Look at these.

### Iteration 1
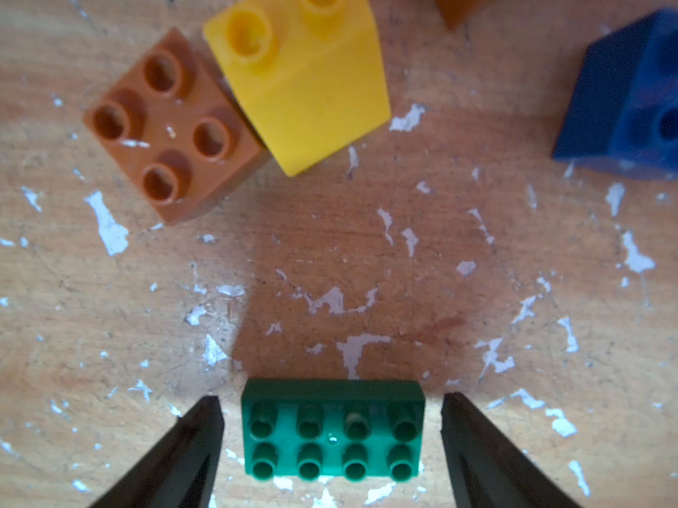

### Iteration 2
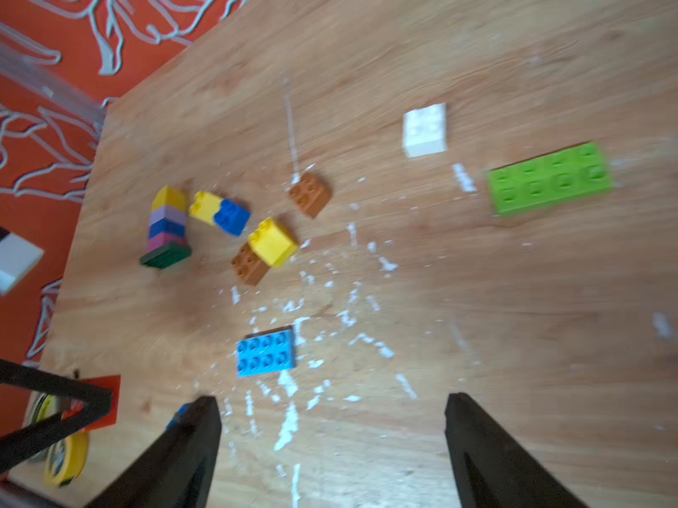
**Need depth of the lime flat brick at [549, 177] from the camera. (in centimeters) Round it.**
Somewhere near 19 centimetres.


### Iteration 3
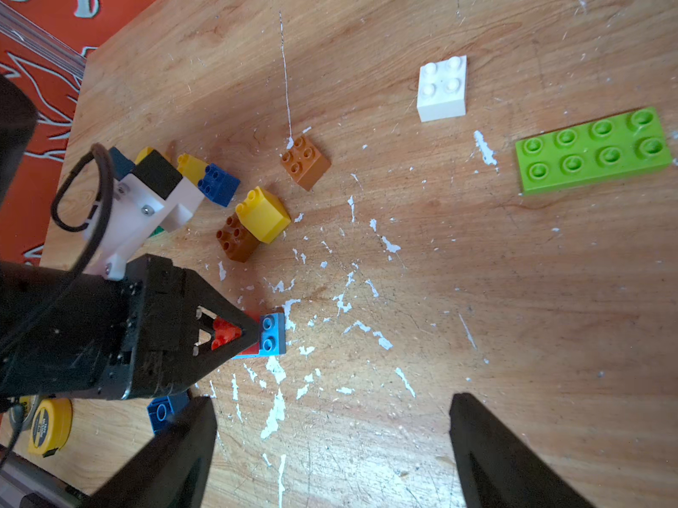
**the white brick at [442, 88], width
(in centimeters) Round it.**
3 centimetres wide.

